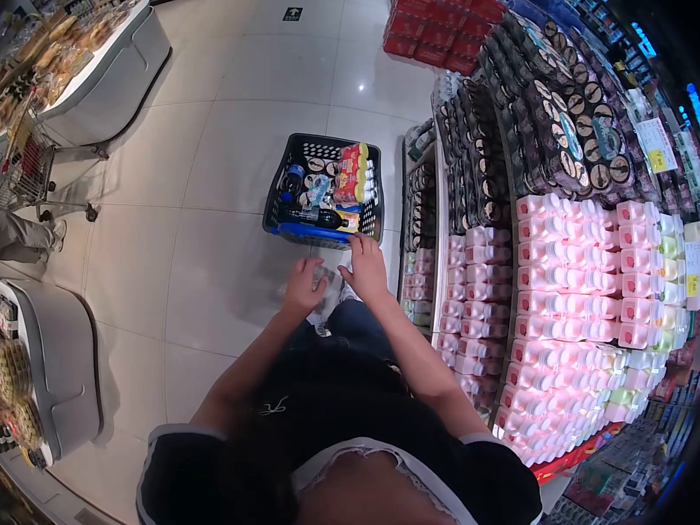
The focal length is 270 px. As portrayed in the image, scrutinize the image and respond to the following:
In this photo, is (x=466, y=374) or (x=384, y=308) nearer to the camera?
(x=384, y=308)

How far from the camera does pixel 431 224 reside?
1.311m

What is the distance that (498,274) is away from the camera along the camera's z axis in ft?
2.485

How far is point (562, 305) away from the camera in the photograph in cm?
47.2

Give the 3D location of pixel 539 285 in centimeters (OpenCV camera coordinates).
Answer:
(46.2, 5.6, 53.2)

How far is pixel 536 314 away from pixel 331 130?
146.5cm

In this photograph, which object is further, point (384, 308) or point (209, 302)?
point (209, 302)

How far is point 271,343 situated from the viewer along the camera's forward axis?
43.4 centimetres

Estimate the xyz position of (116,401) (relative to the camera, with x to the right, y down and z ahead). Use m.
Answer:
(-1.514, 0.950, 1.091)

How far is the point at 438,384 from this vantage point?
369 millimetres

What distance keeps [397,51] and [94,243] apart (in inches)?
103.74

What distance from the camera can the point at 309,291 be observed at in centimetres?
51.2

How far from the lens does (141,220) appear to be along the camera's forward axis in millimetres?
1261

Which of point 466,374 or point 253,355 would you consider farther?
point 466,374

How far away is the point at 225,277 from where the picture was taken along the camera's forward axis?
134.4cm

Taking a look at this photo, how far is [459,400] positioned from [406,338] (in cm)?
14.0

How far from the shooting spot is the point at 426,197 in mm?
1298

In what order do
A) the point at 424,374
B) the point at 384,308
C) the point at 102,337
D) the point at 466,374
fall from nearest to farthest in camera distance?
the point at 424,374 < the point at 384,308 < the point at 466,374 < the point at 102,337

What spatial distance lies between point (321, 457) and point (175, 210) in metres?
1.587

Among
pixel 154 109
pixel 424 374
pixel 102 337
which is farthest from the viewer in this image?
pixel 154 109

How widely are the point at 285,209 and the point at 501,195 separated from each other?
0.752m

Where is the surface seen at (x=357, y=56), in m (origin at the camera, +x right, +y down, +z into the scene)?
(0.104, -1.579, 1.622)

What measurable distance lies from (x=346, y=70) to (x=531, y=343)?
1.970 meters
